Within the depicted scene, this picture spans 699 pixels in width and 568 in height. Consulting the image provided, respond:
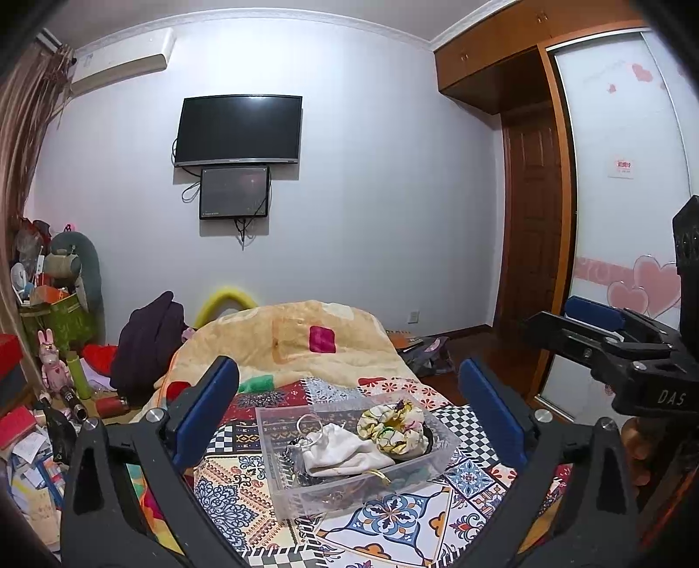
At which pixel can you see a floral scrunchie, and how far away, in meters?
(391,426), 0.323 meters

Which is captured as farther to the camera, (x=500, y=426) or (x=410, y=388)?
(x=410, y=388)

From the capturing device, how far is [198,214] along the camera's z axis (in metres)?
1.32

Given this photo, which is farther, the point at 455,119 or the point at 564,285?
the point at 455,119

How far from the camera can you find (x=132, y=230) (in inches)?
46.27

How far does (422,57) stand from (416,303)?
78.75 inches

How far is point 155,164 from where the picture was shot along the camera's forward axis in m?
1.15

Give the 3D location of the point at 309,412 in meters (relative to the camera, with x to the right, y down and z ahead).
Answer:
(-0.062, 0.200, 0.375)

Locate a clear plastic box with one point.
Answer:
[288,494]

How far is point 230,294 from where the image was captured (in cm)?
144.4

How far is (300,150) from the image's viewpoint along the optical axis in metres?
1.44

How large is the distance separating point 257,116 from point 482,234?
1.90 m

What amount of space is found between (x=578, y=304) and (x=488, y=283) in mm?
2289

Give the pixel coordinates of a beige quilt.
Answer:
(306, 341)

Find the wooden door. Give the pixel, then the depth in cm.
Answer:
[533,219], 170.3 cm

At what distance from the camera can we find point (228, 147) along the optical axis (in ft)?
4.02

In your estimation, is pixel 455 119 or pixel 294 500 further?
pixel 455 119

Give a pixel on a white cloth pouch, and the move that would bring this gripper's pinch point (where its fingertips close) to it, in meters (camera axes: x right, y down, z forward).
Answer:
(341,450), offset (-0.010, 0.176, 0.159)

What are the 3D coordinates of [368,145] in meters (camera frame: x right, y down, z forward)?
(0.120, -0.875, 1.565)

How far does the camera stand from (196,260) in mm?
1368

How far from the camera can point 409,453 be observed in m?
0.30

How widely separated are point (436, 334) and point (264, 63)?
2.37 metres
